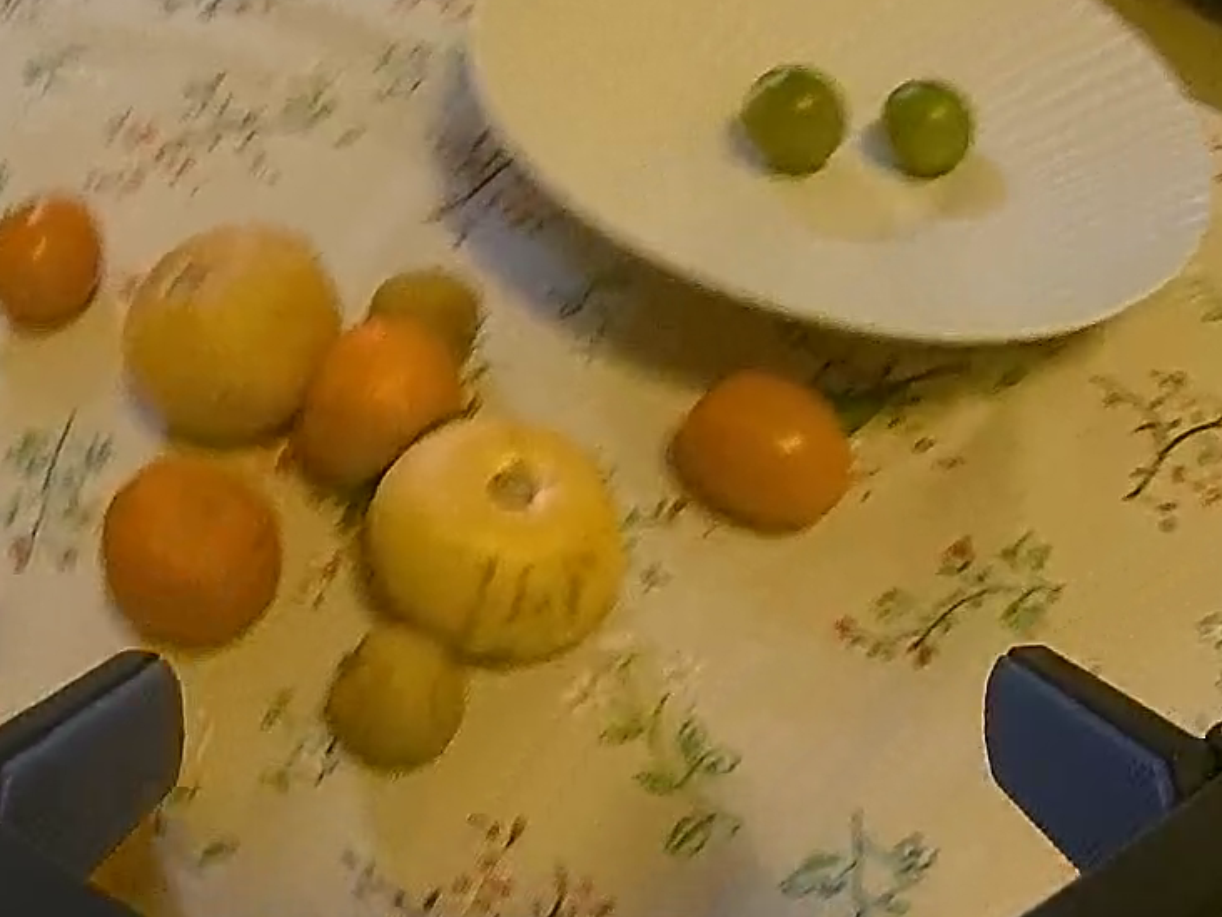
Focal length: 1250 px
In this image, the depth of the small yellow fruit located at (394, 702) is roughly 22.5 cm.
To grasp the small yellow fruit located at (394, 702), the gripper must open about 2.5 cm.
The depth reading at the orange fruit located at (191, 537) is 23.6 cm.
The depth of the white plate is 36.6 cm.
